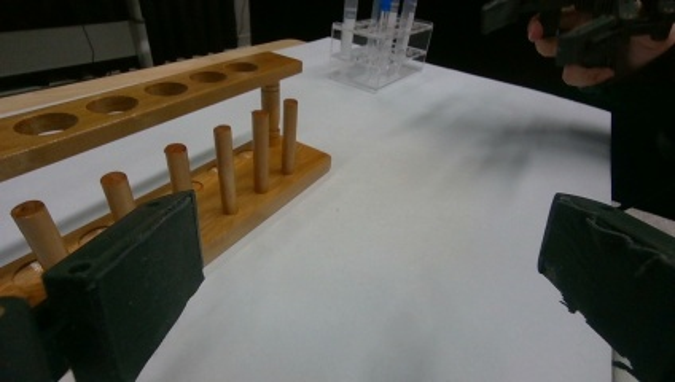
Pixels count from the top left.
Between the wooden rack located at (179, 161) and point (585, 272), the nearer to the camera turns out to be point (585, 272).
Point (214, 199) has a depth from the camera of 22.8 cm.
Checking point (276, 81) against point (316, 177), the one with less depth is point (276, 81).
